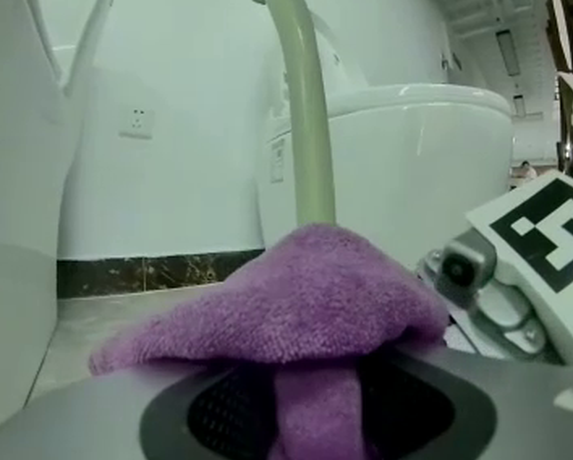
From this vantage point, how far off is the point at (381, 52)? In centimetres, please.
Roughly 115.0 cm
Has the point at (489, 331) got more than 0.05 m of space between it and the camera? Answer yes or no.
Yes
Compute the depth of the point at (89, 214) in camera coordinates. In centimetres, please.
Roughly 51.2 cm
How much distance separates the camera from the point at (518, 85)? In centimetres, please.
Roughly 262.7 cm
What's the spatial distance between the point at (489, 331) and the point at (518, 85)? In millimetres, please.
Roughly 5124 mm
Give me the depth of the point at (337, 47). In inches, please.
Roughly 33.1 in
